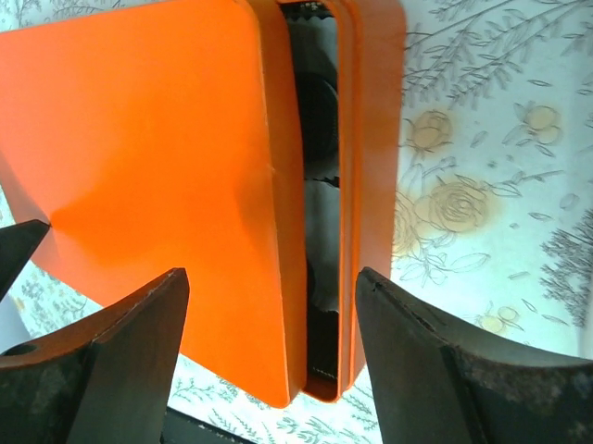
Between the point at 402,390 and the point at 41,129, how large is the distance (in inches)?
10.74

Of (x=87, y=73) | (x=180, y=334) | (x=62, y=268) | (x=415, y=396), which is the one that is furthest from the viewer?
(x=62, y=268)

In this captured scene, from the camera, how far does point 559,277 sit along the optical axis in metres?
0.19

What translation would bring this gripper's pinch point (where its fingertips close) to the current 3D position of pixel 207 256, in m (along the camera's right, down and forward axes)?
(-0.035, -0.003, 0.050)

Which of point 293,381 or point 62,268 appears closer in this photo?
point 293,381

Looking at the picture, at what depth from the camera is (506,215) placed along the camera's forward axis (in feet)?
0.62

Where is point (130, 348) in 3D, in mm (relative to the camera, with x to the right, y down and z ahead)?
(-38, 29, 88)

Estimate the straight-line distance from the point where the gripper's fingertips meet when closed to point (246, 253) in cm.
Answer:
3.4

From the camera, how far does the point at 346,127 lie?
0.15 m

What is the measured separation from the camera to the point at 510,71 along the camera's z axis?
0.17 metres

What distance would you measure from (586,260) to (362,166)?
0.354 ft

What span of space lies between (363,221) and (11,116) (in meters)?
0.27

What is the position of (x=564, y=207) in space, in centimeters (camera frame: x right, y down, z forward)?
(11.4, -0.6, 17.7)

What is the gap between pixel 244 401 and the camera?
0.38m

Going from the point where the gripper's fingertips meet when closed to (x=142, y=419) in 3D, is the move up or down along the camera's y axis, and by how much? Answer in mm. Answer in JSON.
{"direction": "down", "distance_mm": 29}

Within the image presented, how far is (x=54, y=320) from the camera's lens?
59.6 cm

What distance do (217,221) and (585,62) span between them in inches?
6.24

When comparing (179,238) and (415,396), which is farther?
(179,238)

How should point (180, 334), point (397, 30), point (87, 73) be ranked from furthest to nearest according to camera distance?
point (87, 73) → point (397, 30) → point (180, 334)

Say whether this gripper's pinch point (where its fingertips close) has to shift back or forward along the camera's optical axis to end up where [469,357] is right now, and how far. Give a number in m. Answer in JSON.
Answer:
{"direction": "back", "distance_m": 0.081}

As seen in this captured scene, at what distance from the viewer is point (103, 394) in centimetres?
7.4

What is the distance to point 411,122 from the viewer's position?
197 millimetres

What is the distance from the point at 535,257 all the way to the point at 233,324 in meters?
0.15

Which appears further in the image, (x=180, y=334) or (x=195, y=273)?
(x=195, y=273)

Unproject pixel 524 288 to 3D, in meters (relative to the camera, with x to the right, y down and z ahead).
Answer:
(0.110, 0.032, 0.198)

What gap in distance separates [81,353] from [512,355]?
0.247 feet

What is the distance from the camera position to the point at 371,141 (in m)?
0.17
